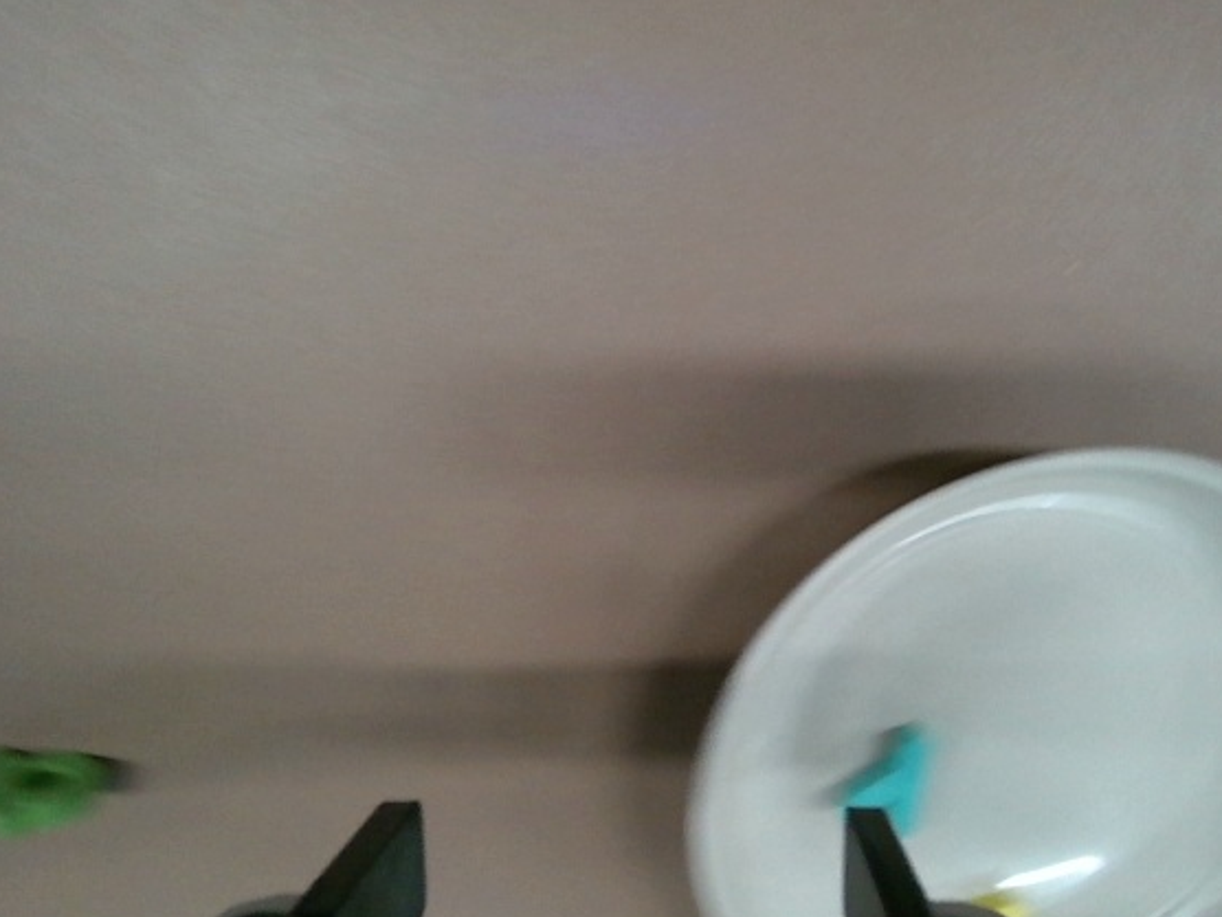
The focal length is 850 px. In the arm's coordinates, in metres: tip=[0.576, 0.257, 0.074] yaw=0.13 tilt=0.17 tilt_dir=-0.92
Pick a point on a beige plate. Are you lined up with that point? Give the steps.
Beige plate: pixel (1130, 634)
Going straight down, the gripper lands at: (629, 665)
Error right in the picture ≈ 0.147 m
Error up in the picture ≈ 0.003 m
Picture right, in the arm's axes = (cos(yaw), sin(yaw)) = (cos(0.13), sin(0.13)) = (0.992, 0.130)
Picture up, in the arm's axes = (-sin(yaw), cos(yaw)) = (-0.130, 0.992)
Move = error right · picture right + error up · picture up = 0.147 · (0.992, 0.130) + 0.003 · (-0.130, 0.992) = (0.145, 0.022) m
New position = tip + move = (0.576, 0.257) + (0.145, 0.022) = (0.721, 0.279) m
Length of the move = √(0.145² + 0.022²) = 0.147 m
Lined up (within 0.02 m)? 0.147 ≥ 0.02, so no
